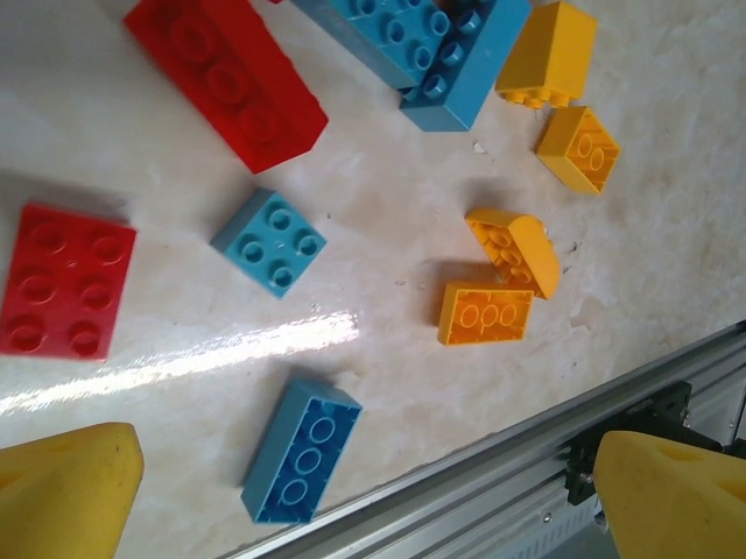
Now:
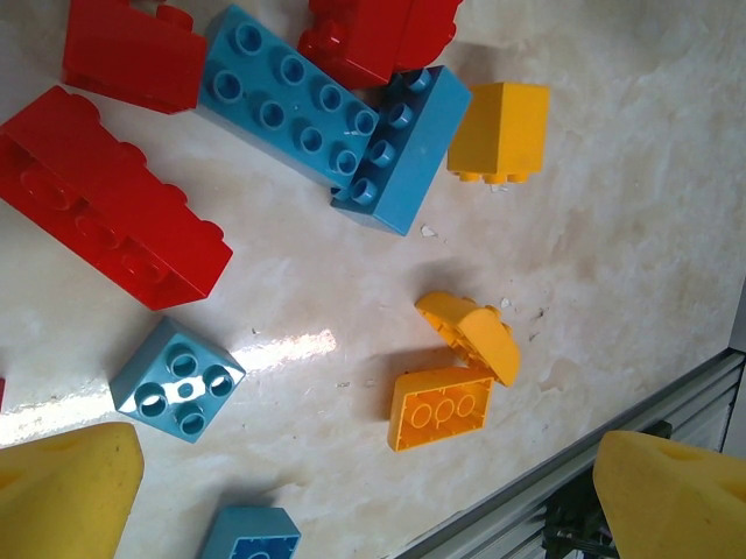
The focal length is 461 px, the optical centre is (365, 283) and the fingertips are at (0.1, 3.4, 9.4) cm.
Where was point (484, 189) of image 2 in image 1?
[530, 115]
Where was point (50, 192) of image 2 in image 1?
[193, 42]
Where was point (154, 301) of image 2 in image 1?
[257, 162]
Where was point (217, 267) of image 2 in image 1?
[318, 127]
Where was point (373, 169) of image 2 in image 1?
[443, 68]
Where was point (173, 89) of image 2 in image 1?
out of view
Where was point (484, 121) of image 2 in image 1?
[537, 40]
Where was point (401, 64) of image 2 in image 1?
out of view
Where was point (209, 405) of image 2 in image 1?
[296, 263]
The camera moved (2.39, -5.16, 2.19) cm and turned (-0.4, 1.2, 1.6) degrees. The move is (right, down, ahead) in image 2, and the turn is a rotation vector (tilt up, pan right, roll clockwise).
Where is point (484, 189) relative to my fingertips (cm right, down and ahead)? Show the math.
Match in image 1: (530, 115)
Lens distortion: small
Corrected for the turn = (530, 115) rotated by (0.4, -1.2, -1.6) degrees = (515, 108)
Disparity in y = 108 - 189 = -81 px
Pixels from centre = 108 - 283 = -175 px
Depth = (focal length · move down - pixels from centre · move ahead) / disparity = (461 · (-5.16) - (-175) · 2.19) / (-81) = (-2378.76 - (-383.25)) / (-81) = -1995.51 / (-81) = 24.6 cm
Right of the camera = (x - centre x) · depth / focal length = (484 - 365) · 24.6 / 461 = 6.4 cm
Down from the camera = (y - centre y) · depth / focal length = (189 - 283) · 24.6 / 461 = -5.0 cm
Offset = (right, down, depth) - fingertips = (6.4, -5.0, 24.6) - (0.1, 3.4, 9.4) = (6.3, -8.4, 15.2) cm
Is that point where the fingertips would close? no
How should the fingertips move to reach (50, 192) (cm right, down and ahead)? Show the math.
Match in image 1: (193, 42)
Lens distortion: small
Corrected for the turn = (193, 42) rotated by (0.4, -1.2, -1.6) degrees = (174, 41)
Disparity in y = 41 - 192 = -151 px
Pixels from centre = 41 - 283 = -242 px
Depth = (focal length · move down - pixels from centre · move ahead) / disparity = (461 · (-5.16) - (-242) · 2.19) / (-151) = (-2378.76 - (-529.98)) / (-151) = -1848.78 / (-151) = 12.2 cm
Right of the camera = (x - centre x) · depth / focal length = (50 - 365) · 12.2 / 461 = -8.3 cm
Down from the camera = (y - centre y) · depth / focal length = (192 - 283) · 12.2 / 461 = -2.4 cm
Offset = (right, down, depth) - fingertips = (-8.3, -2.4, 12.2) - (0.1, 3.4, 9.4) = (-8.4, -5.8, 2.8) cm
Is that point where the fingertips would close? no
